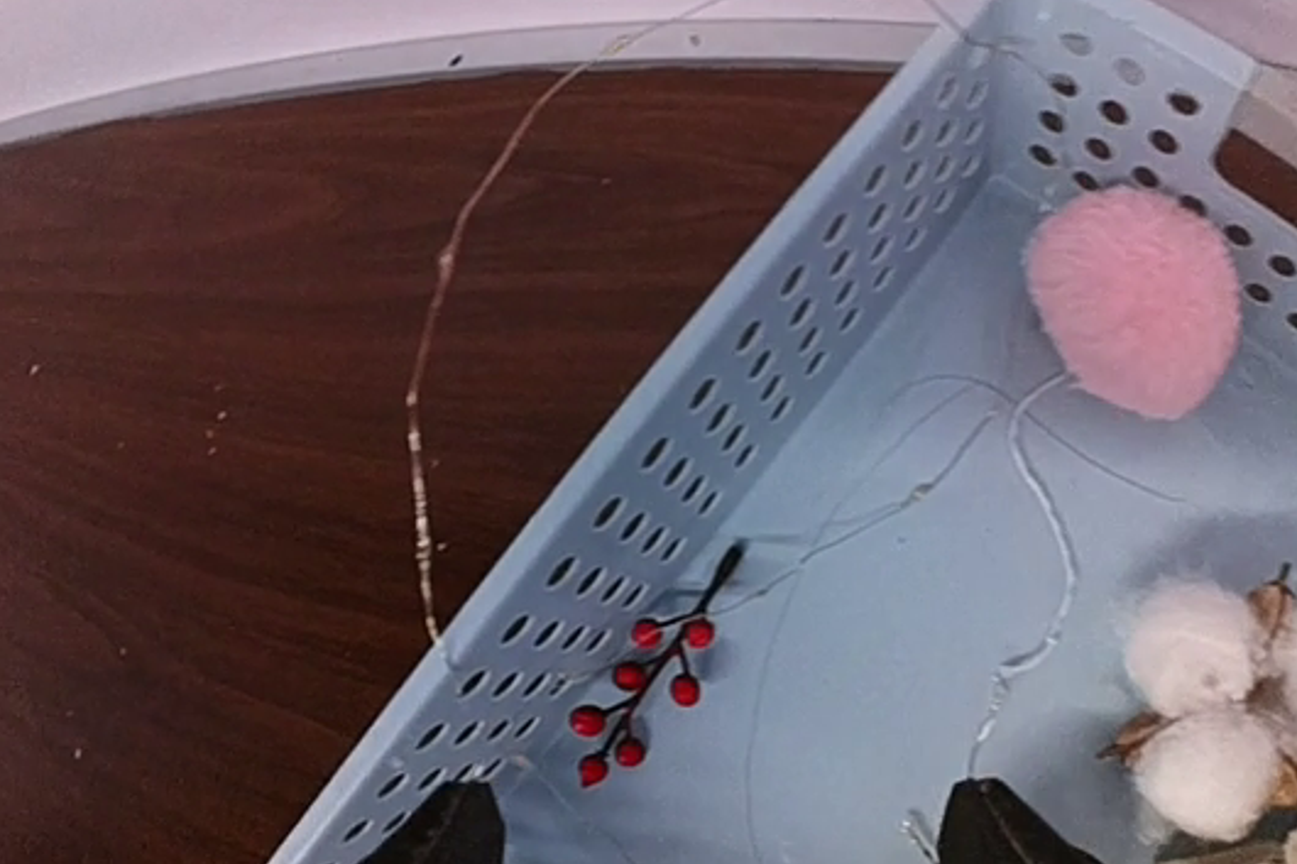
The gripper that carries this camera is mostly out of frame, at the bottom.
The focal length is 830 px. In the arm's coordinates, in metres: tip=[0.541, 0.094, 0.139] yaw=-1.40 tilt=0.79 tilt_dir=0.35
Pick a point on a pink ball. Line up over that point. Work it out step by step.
Pink ball: at (1131, 282)
Going straight down, the gripper lands at: (803, 756)
Offset right in the picture ≈ 0.089 m
Offset up in the picture ≈ 0.103 m
Picture right, in the arm's axes = (cos(yaw), sin(yaw)) = (cos(-1.40), sin(-1.40)) = (0.170, -0.985)
Picture up, in the arm's axes = (-sin(yaw), cos(yaw)) = (0.985, 0.170)
Move = offset right · picture right + offset up · picture up = 0.089 · (0.170, -0.985) + 0.103 · (0.985, 0.170) = (0.117, -0.070) m
Goal = tip + move = (0.541, 0.094) + (0.117, -0.070) = (0.658, 0.024) m
Distance to move = √(0.117² + (-0.070)²) = 0.136 m
Lined up already (within 0.02 m)? 0.136 ≥ 0.02, so no
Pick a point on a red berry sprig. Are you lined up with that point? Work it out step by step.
Red berry sprig: at (610, 725)
Going straight down, the gripper lands at: (803, 756)
Offset right in the picture ≈ -0.051 m
Offset up in the picture ≈ 0.009 m
Picture right, in the arm's axes = (cos(yaw), sin(yaw)) = (cos(-1.40), sin(-1.40)) = (0.170, -0.985)
Picture up, in the arm's axes = (-sin(yaw), cos(yaw)) = (0.985, 0.170)
Move = offset right · picture right + offset up · picture up = -0.051 · (0.170, -0.985) + 0.009 · (0.985, 0.170) = (0.000, 0.052) m
Goal = tip + move = (0.541, 0.094) + (0.000, 0.052) = (0.541, 0.146) m
Distance to move = √(0.000² + 0.052²) = 0.052 m
Lined up (within 0.02 m)? 0.052 ≥ 0.02, so no
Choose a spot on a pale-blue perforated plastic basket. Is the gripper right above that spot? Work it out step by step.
Pale-blue perforated plastic basket: at (855, 368)
Going straight down, the gripper lands at: (803, 756)
Offset right in the picture ≈ 0.019 m
Offset up in the picture ≈ 0.104 m
Picture right, in the arm's axes = (cos(yaw), sin(yaw)) = (cos(-1.40), sin(-1.40)) = (0.170, -0.985)
Picture up, in the arm's axes = (-sin(yaw), cos(yaw)) = (0.985, 0.170)
Move = offset right · picture right + offset up · picture up = 0.019 · (0.170, -0.985) + 0.104 · (0.985, 0.170) = (0.106, -0.001) m
Goal = tip + move = (0.541, 0.094) + (0.106, -0.001) = (0.647, 0.093) m
Distance to move = √(0.106² + (-0.001)²) = 0.106 m
Lined up (within 0.02 m)? 0.106 ≥ 0.02, so no
